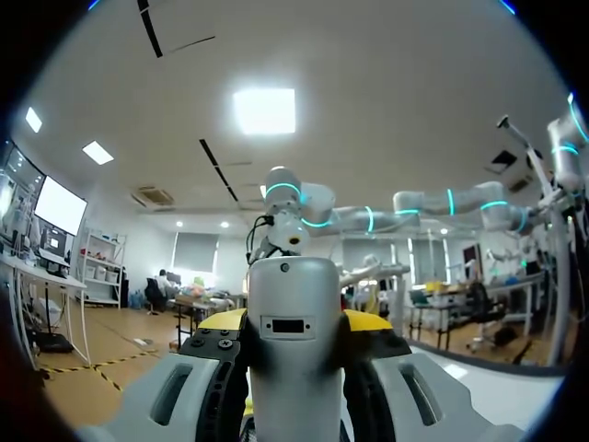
Measure how far the surface at column 366, row 337 and the surface at column 203, row 128 are from each other.
Options: 5.01 metres | 3.53 metres | 2.49 metres | 7.12 metres
2.49 metres
Could you estimate how far the surface at column 366, row 337 is from the camera?
Options: 0.07 metres | 0.12 metres
0.07 metres
Need depth of the surface at column 204, row 153 from the camera.
Options: 2.32 metres | 1.14 metres | 4.71 metres
2.32 metres
Need the farther of the surface at column 421, row 259 and the surface at column 257, row 131 from the camera.
Options: the surface at column 257, row 131 | the surface at column 421, row 259
the surface at column 421, row 259
